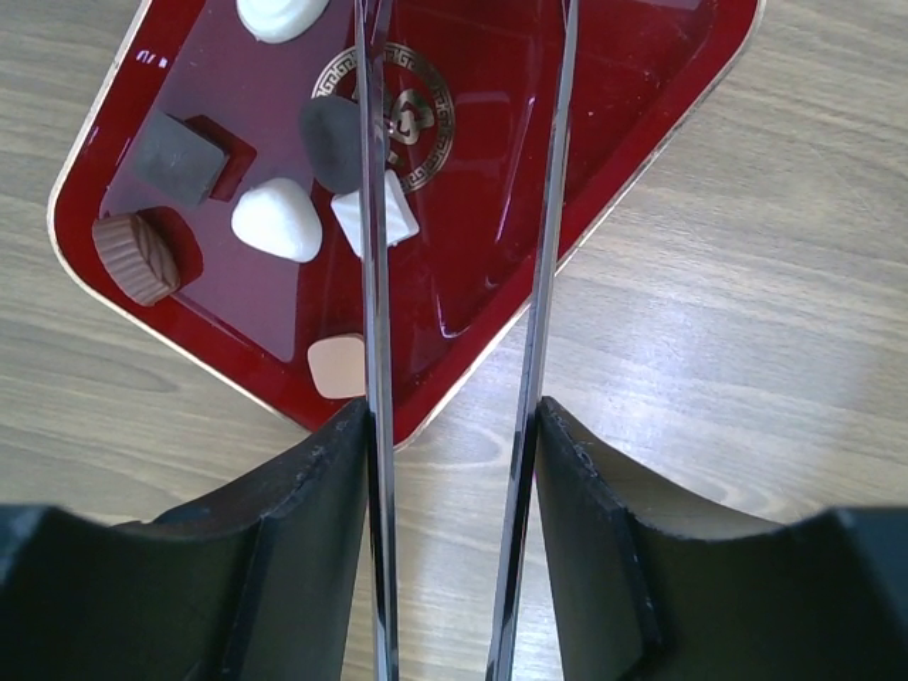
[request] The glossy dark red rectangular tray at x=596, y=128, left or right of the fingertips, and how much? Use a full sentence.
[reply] The horizontal offset in the image from the tool tip to the glossy dark red rectangular tray at x=596, y=128 is 0.055m to the right.
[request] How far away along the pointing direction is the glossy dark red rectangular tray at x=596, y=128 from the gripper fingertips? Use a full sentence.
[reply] Only counting the approach direction, the glossy dark red rectangular tray at x=596, y=128 is forward of the fingertip plane by 0.115m.
